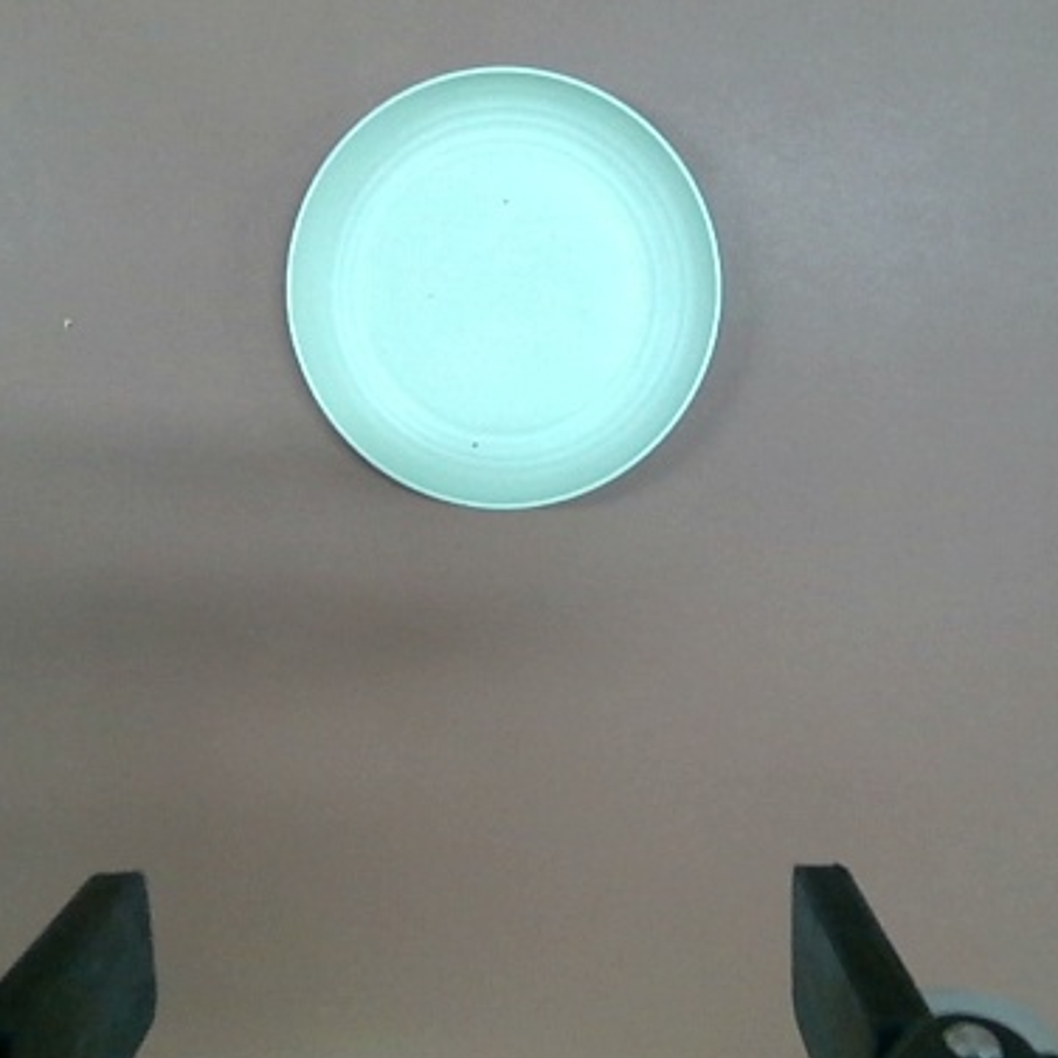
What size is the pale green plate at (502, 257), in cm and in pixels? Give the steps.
Actual size ≈ 22.4 cm
Edges: (503, 68), (503, 507)
Apparent size = 507 − 68 = 439 px
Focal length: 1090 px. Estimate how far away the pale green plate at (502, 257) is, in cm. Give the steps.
Depth = focal length × actual size ÷ apparent size = 1090 × 22.4 ÷ 439 = 55.6 cm
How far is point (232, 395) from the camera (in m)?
0.595
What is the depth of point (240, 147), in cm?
57.3
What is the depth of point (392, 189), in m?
0.566
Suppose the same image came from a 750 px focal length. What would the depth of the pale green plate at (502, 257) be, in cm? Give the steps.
Depth = focal length × actual size ÷ apparent size = 750 × 22.4 ÷ 439 = 38.3 cm
